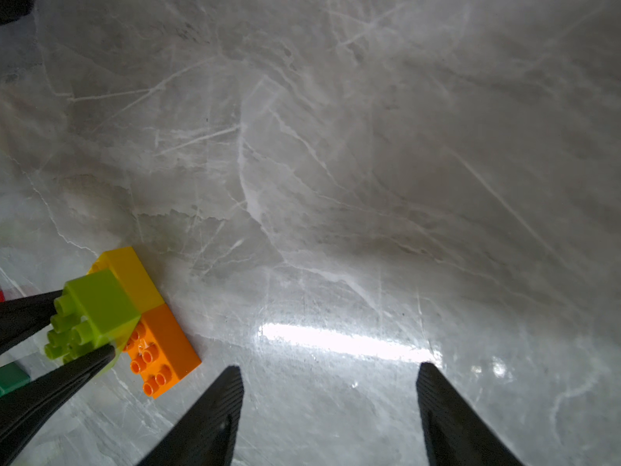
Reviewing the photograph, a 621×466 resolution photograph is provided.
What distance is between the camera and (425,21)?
0.111 m

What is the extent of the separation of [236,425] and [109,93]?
0.696 ft

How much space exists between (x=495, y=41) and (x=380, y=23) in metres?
0.049

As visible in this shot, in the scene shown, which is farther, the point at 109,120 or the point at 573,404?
the point at 109,120

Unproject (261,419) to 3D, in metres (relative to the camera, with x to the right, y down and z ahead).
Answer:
(-0.033, 0.117, 0.178)

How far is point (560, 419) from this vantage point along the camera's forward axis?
11.2 centimetres

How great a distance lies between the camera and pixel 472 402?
0.125m

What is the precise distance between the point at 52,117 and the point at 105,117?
0.061 meters

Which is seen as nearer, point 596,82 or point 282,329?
point 596,82

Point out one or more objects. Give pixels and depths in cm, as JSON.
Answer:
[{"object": "lime brick", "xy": [94, 311], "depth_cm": 13.7}]

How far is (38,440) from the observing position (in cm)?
30.2

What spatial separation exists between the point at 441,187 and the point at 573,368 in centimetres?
9.2

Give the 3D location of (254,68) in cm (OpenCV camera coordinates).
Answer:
(-3.0, -8.4, 14.4)

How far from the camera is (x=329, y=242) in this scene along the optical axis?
5.58 inches

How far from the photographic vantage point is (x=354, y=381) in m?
0.148

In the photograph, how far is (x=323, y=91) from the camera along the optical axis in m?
0.132

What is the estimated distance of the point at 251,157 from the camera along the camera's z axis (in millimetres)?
152
